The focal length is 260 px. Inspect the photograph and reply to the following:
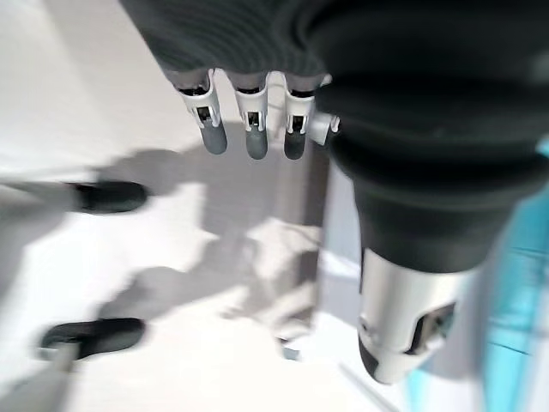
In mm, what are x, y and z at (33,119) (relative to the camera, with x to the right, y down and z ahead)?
(-474, -218, 531)

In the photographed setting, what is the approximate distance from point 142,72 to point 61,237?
40.7cm

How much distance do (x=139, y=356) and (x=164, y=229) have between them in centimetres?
31.5

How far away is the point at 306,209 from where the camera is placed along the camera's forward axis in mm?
782

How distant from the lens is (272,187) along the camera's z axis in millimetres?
740

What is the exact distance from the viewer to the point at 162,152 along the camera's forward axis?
2.080 ft

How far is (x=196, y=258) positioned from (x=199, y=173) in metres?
0.219

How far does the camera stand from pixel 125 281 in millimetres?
625

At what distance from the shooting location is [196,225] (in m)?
0.677

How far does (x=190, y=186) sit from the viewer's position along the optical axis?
0.664m

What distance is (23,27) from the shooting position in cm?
51.6

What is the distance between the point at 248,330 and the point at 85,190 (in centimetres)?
53.2

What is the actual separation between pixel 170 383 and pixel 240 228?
17.18 inches

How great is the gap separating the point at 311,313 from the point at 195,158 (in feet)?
1.883

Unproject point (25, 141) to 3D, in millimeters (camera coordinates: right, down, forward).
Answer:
(-486, -174, 527)

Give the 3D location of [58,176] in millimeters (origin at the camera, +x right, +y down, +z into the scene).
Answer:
(-439, -109, 553)

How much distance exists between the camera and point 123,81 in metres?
0.592

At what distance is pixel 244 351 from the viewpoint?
0.758 metres
